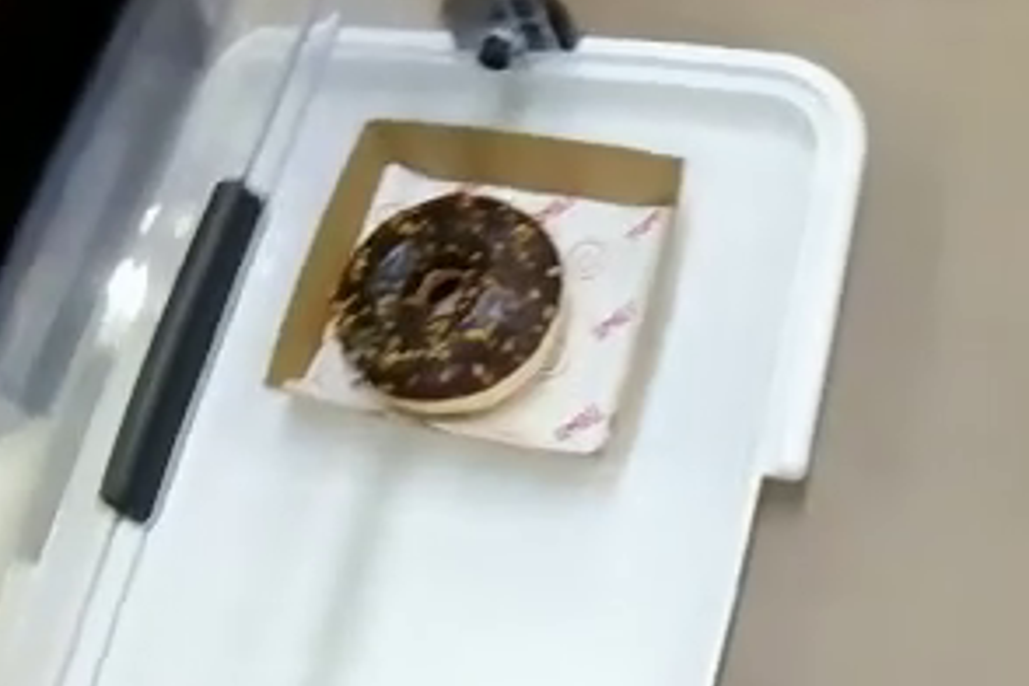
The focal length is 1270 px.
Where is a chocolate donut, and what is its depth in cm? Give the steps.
Location: (449, 292)
Endpoints: (334, 302), (561, 302)
Span in the image = 561 - 334 = 227 px
Actual span ~ 9.2 cm
Depth = focal length * actual span / span in the image = 1270 * 9.2 / 227 = 51.5 cm
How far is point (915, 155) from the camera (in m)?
0.504
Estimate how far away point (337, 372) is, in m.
0.499
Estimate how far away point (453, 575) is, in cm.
47.2
